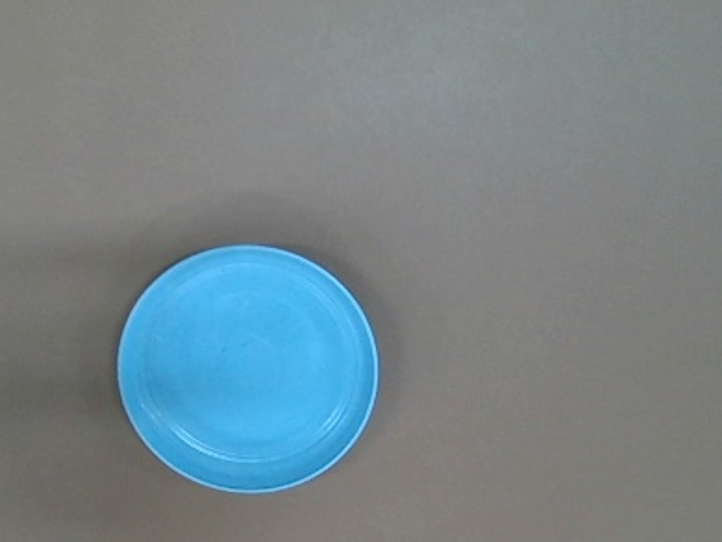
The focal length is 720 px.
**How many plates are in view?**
Just one

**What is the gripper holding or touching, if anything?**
Nothing visible

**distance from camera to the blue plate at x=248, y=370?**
22.3 inches

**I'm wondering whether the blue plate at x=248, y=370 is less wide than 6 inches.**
no

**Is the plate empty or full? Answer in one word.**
Empty

